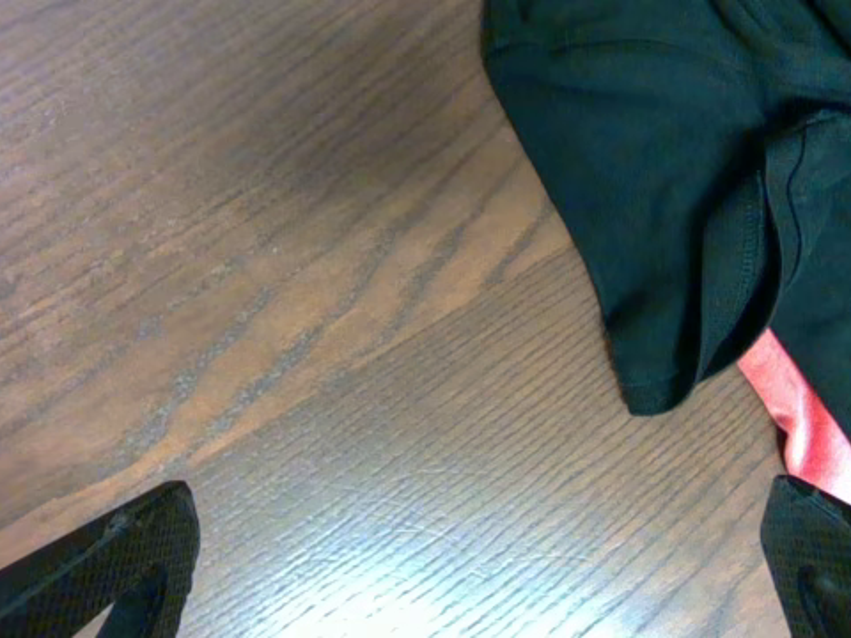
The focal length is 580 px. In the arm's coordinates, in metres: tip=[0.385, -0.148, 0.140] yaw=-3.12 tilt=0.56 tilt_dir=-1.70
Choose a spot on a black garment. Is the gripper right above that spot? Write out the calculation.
Black garment: pixel (786, 147)
Spot straight below the gripper: (445, 442)
Gap right in the image ≈ 0.139 m
Gap up in the image ≈ 0.121 m
Image right, in the arm's axes = (cos(yaw), sin(yaw)) = (cos(-3.12), sin(-3.12)) = (-1.000, -0.022)
Image up, in the arm's axes = (-sin(yaw), cos(yaw)) = (0.022, -1.000)
Move = gap right · image right + gap up · image up = 0.139 · (-1.000, -0.022) + 0.121 · (0.022, -1.000) = (-0.136, -0.124) m
Target = tip + move = (0.385, -0.148) + (-0.136, -0.124) = (0.249, -0.272) m
Distance to move = √((-0.136)² + (-0.124)²) = 0.184 m
Lined up (within 0.02 m)? 0.184 ≥ 0.02, so no
